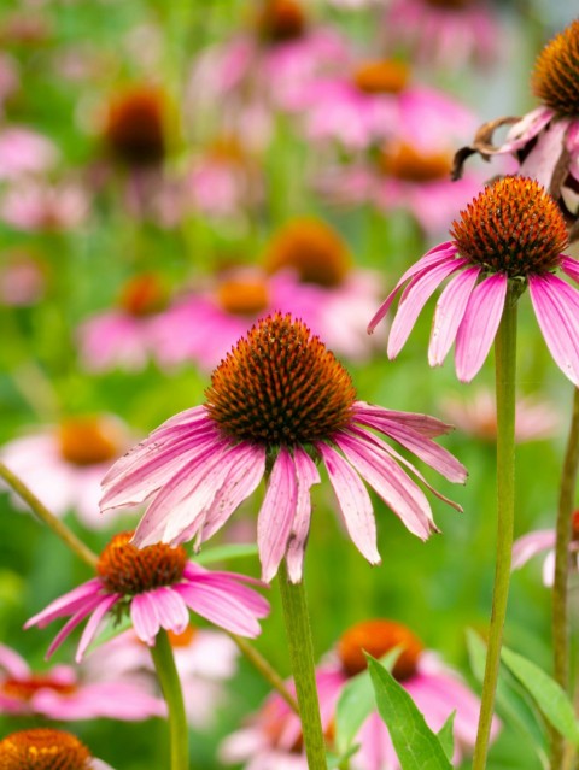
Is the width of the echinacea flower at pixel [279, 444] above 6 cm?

Yes

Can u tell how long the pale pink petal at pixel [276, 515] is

It comes to about 2.9 cm.

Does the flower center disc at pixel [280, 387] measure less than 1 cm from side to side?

No

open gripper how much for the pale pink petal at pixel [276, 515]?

It's about 0.7 cm across.

